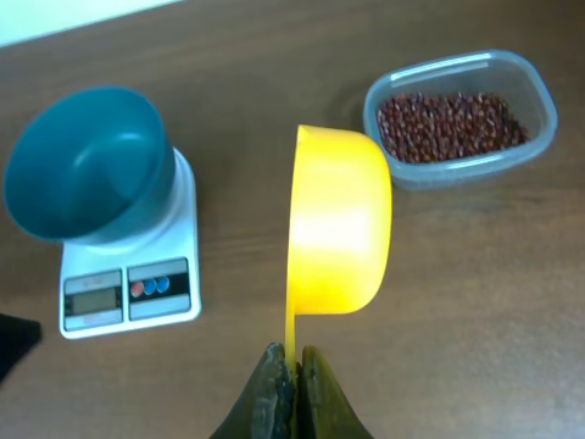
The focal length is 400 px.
Q1. Estimate depth: the spot at (580, 40).
[A] 21.1 cm
[B] 44.6 cm
A1. [B]

Q2. ok so the spot at (244, 143) and the spot at (198, 415), which one is further away from the camera in this shot
[A] the spot at (244, 143)
[B] the spot at (198, 415)
A2. [A]

Q3. Give the depth of the spot at (452, 72) relative to the camera.
[A] 93.0 cm
[B] 59.7 cm
[C] 144.9 cm
[D] 38.3 cm
A3. [D]

Q4. How much more remote from the camera is the spot at (374, 50) than the spot at (479, 287)?
[A] 7.6 cm
[B] 13.0 cm
A4. [B]

Q5. Estimate, in the real 3D scene, the distance from the spot at (244, 143) to the spot at (198, 415).
[A] 29.7 cm
[B] 57.4 cm
[C] 15.4 cm
[D] 110.8 cm
A5. [A]

Q6. Can you measure the spot at (374, 50) to the spot at (580, 40)?
[A] 62.4 cm
[B] 23.3 cm
[C] 38.1 cm
A6. [B]

Q7. How far does the camera sit from the spot at (156, 40)?
[A] 57.9 cm
[B] 31.7 cm
[C] 105.7 cm
A7. [A]

